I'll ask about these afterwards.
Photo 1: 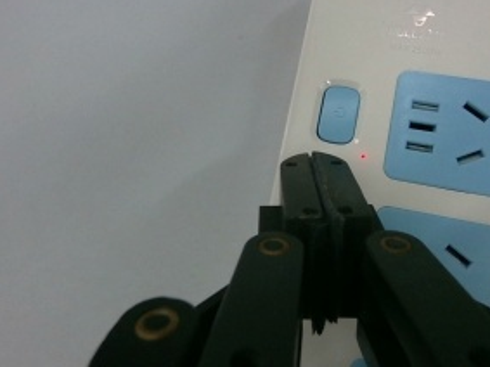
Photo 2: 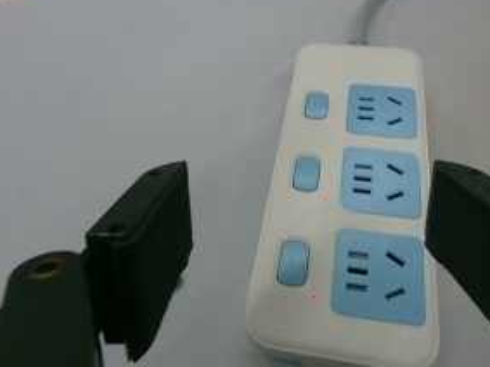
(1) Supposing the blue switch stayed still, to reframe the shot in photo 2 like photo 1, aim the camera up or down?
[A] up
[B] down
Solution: B
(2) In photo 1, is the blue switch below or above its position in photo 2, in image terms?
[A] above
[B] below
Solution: A
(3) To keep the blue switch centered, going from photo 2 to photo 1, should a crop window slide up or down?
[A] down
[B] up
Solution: B
